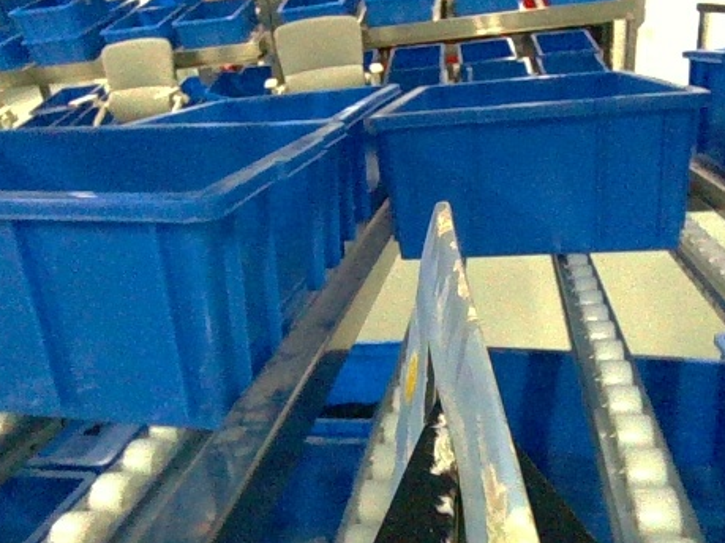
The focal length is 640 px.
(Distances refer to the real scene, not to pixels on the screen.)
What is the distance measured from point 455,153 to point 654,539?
0.475 meters

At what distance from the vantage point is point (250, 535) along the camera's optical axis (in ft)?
1.185

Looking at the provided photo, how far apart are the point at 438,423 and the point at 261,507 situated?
324 millimetres

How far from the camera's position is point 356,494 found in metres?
0.381

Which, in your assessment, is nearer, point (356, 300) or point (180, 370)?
point (180, 370)

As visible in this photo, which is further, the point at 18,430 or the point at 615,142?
the point at 615,142

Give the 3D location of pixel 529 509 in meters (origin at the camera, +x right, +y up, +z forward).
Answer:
(0.019, -0.027, 0.069)

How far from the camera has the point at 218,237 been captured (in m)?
0.419

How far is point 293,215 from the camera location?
0.549 metres

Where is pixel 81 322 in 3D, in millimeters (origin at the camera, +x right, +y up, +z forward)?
(-194, -36, 449)

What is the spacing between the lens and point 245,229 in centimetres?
44.8

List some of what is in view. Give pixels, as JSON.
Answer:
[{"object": "thin pale bag", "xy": [455, 359]}]

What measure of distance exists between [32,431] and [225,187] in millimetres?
286

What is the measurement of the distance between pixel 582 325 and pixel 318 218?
0.268 meters

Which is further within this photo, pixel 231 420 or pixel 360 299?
pixel 360 299

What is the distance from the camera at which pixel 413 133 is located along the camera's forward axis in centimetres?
70.4

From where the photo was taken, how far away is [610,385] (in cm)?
45.0

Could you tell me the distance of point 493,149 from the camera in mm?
691
